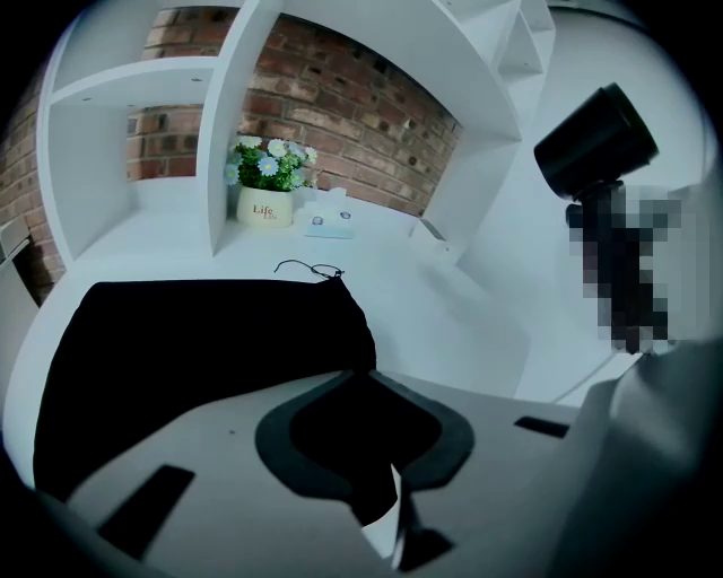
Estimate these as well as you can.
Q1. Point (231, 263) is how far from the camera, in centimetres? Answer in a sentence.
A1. Point (231, 263) lies at roughly 21.3 cm from the camera.

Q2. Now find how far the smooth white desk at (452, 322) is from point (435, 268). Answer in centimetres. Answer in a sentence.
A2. The Euclidean distance from point (435, 268) to the smooth white desk at (452, 322) measures 23.4 cm.

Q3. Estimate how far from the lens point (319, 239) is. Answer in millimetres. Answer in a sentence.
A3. The z-distance from the camera to point (319, 239) is 361 mm.

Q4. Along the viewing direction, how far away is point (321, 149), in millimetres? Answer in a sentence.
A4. Point (321, 149) has a depth from the camera of 412 mm.

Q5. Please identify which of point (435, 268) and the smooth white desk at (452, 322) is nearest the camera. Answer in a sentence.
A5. Of point (435, 268) and the smooth white desk at (452, 322), nearest the camera position is the smooth white desk at (452, 322).

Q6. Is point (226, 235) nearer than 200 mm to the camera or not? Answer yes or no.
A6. No.

